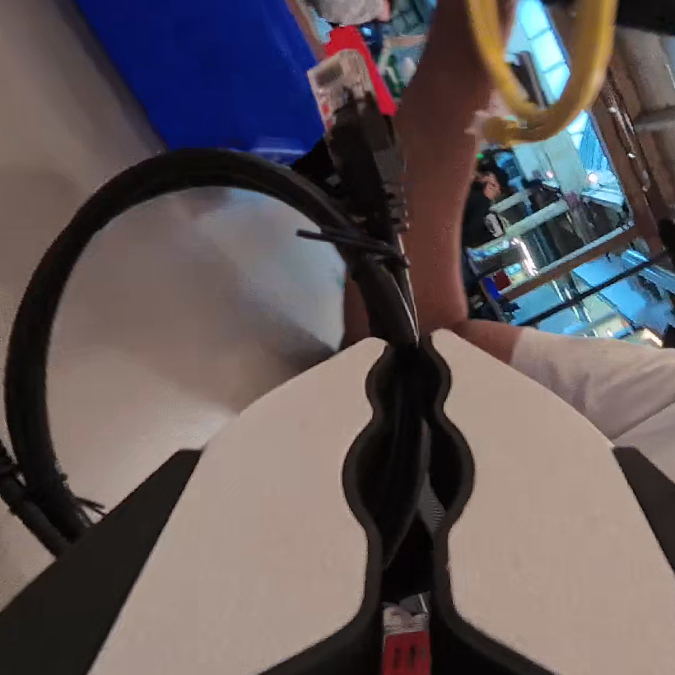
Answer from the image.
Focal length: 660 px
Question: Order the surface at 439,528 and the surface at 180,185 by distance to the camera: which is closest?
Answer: the surface at 439,528

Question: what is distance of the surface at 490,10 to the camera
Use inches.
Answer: 11.9 inches

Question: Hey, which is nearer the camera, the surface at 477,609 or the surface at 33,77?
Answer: the surface at 477,609

